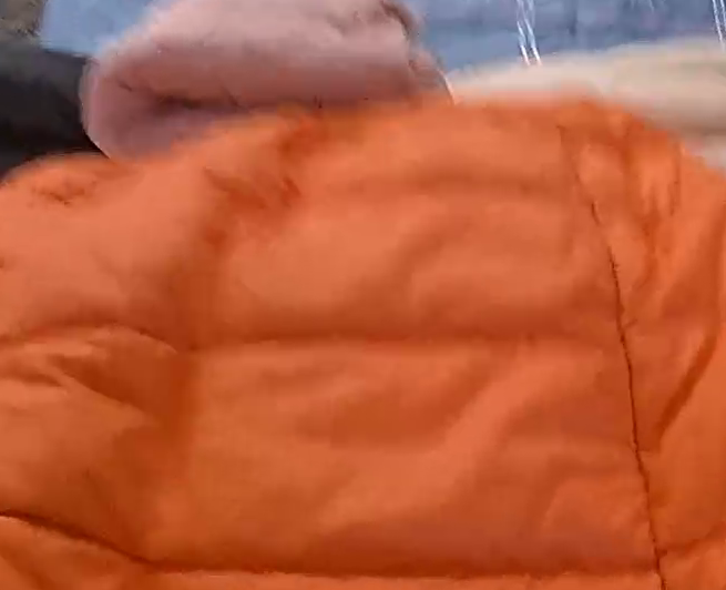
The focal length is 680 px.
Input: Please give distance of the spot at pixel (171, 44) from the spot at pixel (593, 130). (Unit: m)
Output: 0.261 m
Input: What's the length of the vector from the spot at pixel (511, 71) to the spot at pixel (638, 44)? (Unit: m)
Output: 0.344 m
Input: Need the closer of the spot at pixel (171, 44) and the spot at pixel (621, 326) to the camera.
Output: the spot at pixel (621, 326)
